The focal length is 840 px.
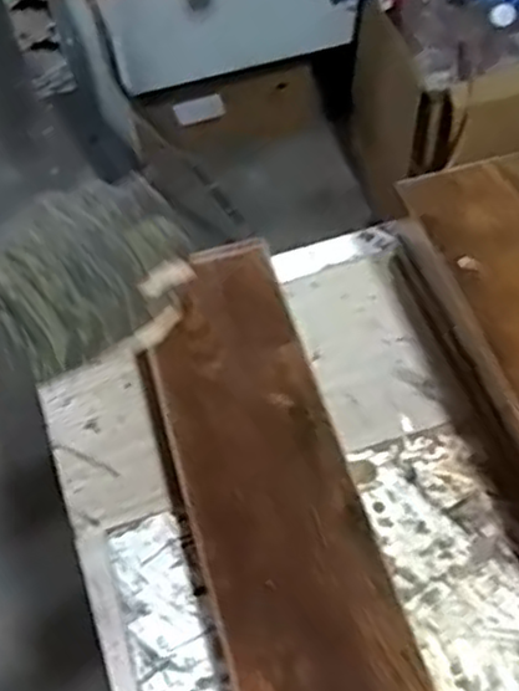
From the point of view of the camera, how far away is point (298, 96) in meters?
1.85

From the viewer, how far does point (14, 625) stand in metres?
1.36

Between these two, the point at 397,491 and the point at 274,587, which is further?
the point at 397,491

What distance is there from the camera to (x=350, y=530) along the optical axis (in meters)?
0.42

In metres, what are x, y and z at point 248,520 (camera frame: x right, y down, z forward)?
(-0.006, 0.086, 0.423)

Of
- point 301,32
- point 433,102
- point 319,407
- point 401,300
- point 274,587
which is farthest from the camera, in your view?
point 301,32

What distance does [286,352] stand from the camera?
1.565ft

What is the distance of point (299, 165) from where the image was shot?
68.17 inches

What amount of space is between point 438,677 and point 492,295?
0.19 m

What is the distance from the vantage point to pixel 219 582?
41.0 cm

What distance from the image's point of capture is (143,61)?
1538 mm

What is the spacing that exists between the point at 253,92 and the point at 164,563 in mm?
1530

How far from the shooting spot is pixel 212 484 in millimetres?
433

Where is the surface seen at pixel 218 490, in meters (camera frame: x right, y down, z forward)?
(-0.021, 0.073, 0.432)

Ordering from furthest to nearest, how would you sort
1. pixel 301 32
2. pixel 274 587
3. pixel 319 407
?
pixel 301 32
pixel 319 407
pixel 274 587

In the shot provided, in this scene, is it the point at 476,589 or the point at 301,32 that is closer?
the point at 476,589

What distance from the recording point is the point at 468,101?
128.1 centimetres

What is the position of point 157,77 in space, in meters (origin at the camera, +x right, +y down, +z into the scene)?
(-0.191, -0.503, 1.553)

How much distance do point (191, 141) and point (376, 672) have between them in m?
1.64

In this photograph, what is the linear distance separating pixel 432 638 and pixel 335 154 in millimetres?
1387

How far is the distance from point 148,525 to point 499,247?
0.804 feet

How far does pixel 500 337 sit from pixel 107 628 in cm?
25.2
